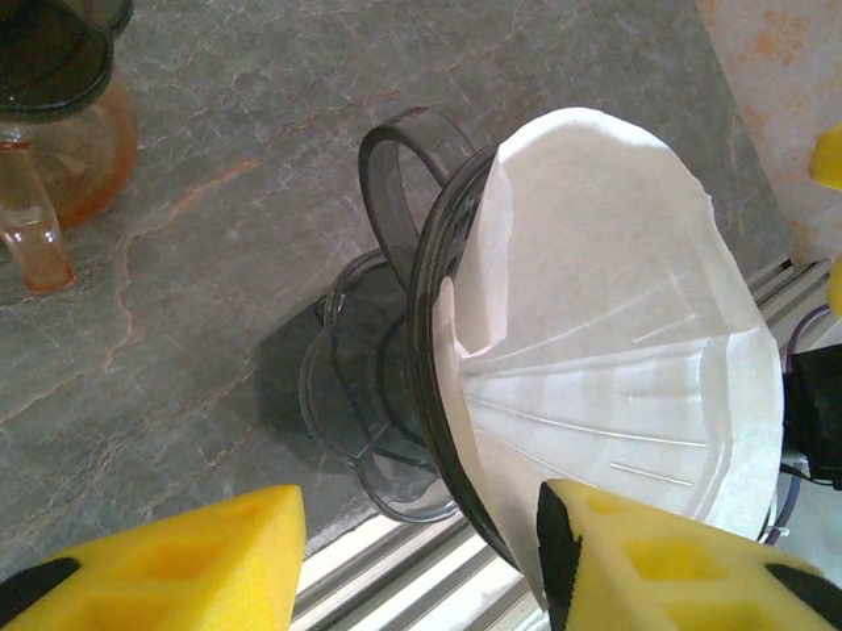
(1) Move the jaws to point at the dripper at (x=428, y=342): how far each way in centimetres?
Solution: That's 0.1cm right and 2.9cm up.
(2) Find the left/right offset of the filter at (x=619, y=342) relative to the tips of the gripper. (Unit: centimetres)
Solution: Probably 5.8cm right.
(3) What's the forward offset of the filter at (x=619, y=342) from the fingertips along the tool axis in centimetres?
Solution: Roughly 6.5cm.
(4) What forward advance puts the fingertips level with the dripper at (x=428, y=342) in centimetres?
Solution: Estimated 1.0cm.
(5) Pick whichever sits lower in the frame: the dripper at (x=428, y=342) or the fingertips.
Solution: The fingertips are lower in the frame.
